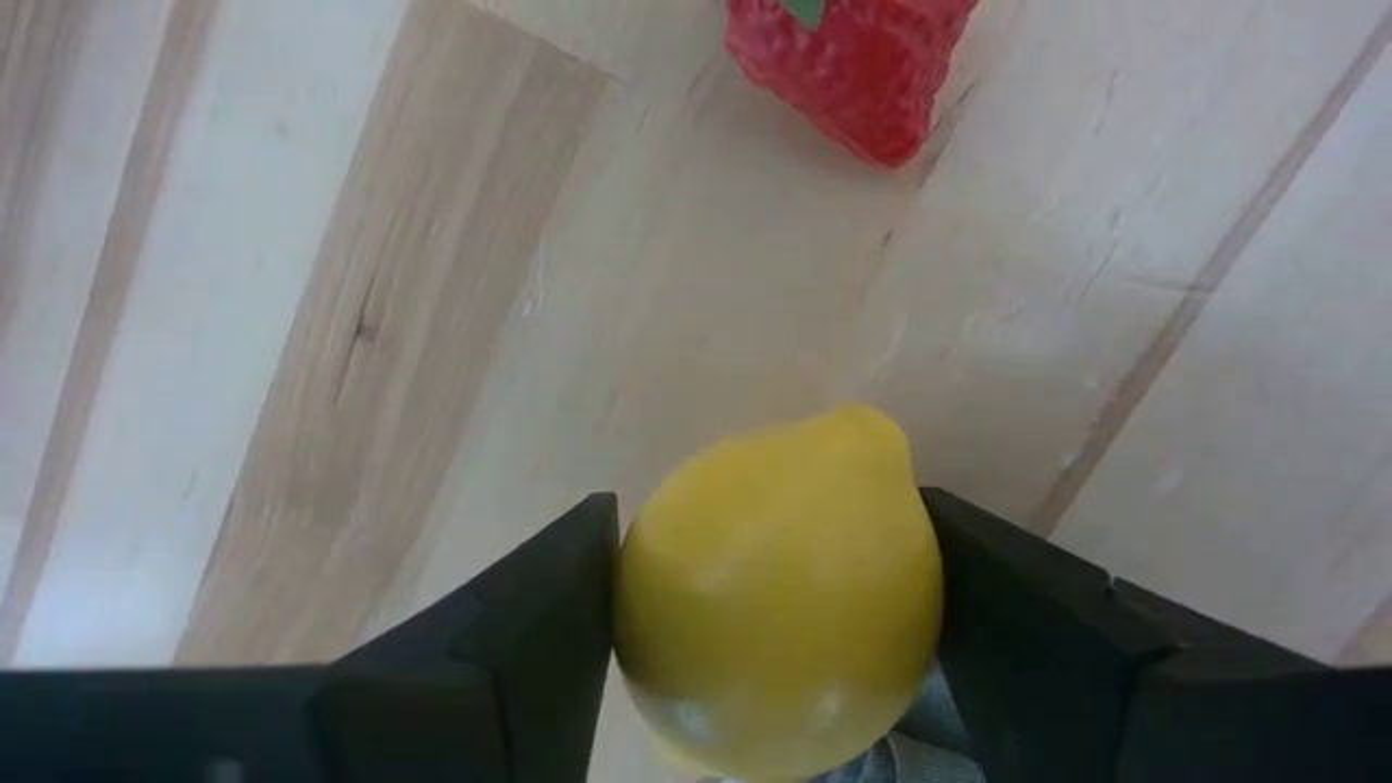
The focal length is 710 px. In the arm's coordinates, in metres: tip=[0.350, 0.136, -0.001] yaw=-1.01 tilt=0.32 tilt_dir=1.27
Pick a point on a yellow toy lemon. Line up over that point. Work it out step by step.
Yellow toy lemon: at (786, 588)
Spot straight below the gripper: (767, 513)
Error right in the image ≈ 0.006 m
Error up in the image ≈ 0.000 m
Image right, in the arm's axes = (cos(yaw), sin(yaw)) = (cos(-1.01), sin(-1.01)) = (0.532, -0.847)
Image up, in the arm's axes = (-sin(yaw), cos(yaw)) = (0.847, 0.532)
Move = error right × image right + error up × image up = 0.006 × (0.532, -0.847) + 0.000 × (0.847, 0.532) = (0.003, -0.005) m
Target = tip + move = (0.350, 0.136) + (0.003, -0.005) = (0.353, 0.131) m
Distance to move = √(0.003² + (-0.005)²) = 0.006 m
Lined up already (within 0.02 m)? 0.006 < 0.02, so yes
